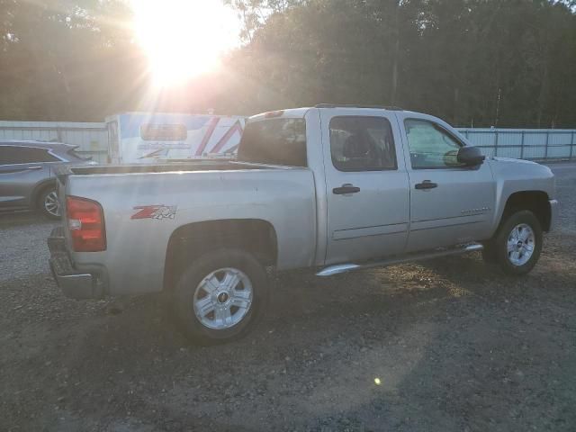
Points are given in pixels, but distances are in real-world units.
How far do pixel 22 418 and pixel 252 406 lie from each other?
1383 millimetres

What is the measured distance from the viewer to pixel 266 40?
33.5m

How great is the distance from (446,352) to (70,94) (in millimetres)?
35266

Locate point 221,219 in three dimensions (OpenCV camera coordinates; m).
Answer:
(-0.51, 0.02, 3.59)

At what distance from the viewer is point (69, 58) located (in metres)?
33.3

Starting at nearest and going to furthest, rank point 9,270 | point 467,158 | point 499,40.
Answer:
point 467,158
point 9,270
point 499,40

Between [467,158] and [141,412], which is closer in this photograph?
[141,412]

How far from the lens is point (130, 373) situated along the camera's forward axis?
3346 millimetres

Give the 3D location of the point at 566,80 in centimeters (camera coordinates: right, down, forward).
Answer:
(2654, -1291, 4484)

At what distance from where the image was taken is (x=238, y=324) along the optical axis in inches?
149

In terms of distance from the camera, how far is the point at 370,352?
3.64m

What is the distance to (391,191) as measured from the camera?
171 inches

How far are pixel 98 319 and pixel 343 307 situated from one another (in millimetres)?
2283

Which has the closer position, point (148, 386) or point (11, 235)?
point (148, 386)

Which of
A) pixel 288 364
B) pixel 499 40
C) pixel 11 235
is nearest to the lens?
pixel 288 364

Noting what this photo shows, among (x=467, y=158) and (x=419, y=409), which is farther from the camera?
(x=467, y=158)

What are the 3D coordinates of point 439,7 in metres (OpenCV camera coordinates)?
(11.24, -15.44, 34.88)

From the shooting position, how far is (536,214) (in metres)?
5.65

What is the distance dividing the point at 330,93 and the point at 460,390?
30.5 meters

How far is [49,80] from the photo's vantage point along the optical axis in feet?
107

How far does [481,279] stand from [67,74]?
35.1 m

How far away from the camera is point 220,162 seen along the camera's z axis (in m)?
5.42

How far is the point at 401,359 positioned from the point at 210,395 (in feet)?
4.71
